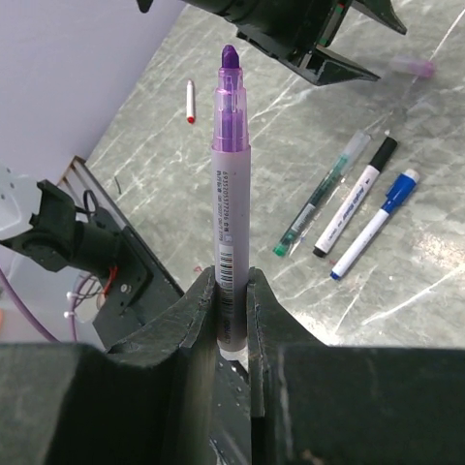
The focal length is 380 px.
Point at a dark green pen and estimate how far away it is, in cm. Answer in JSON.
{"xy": [360, 139], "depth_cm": 35.7}
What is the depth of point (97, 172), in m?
0.674
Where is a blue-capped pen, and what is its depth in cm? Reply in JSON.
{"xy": [404, 186], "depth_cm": 30.8}
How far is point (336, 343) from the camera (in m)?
0.311
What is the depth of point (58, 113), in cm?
68.3
